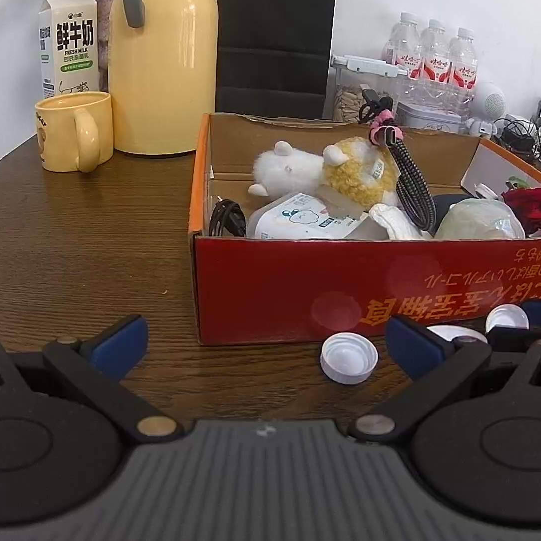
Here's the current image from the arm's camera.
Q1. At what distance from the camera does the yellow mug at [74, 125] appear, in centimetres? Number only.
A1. 35.3

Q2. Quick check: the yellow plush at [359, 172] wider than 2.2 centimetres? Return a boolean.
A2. True

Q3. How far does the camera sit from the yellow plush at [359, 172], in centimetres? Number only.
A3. 23.6

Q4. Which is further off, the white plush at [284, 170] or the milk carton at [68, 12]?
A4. milk carton

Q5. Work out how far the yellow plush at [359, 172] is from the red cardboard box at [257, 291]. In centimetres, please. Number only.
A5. 11.1

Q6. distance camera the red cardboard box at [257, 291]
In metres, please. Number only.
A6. 0.175

